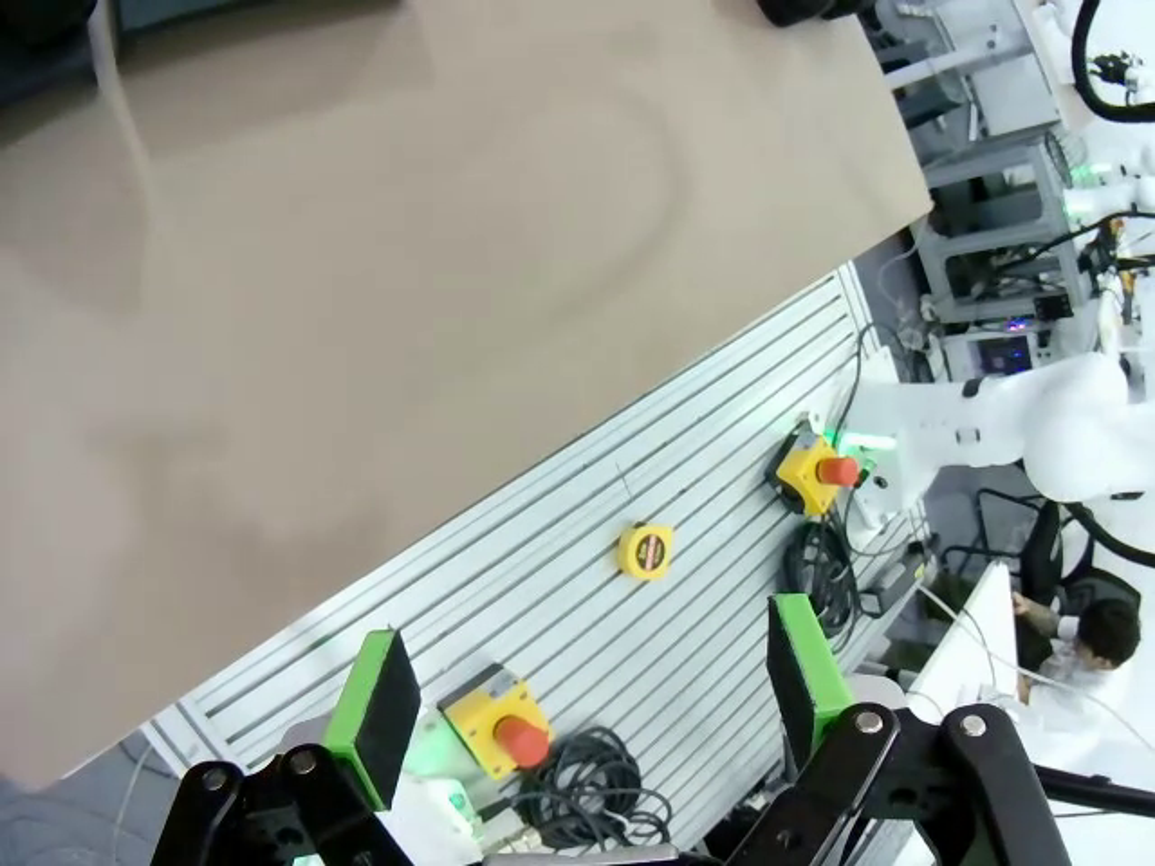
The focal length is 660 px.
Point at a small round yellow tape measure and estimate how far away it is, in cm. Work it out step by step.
Pixel: (643, 545)
Edge pixels: (642, 578), (647, 526)
Apparent size = √((647 - 642)² + (578 - 526)²) = 52 px
True size ≈ 5.5 cm
Distance from the camera = focal length × true size / apparent size = 660 × 5.5 / 52 = 69.8 cm
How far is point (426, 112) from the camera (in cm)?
42.6
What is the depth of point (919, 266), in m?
2.564
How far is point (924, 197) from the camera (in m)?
0.813
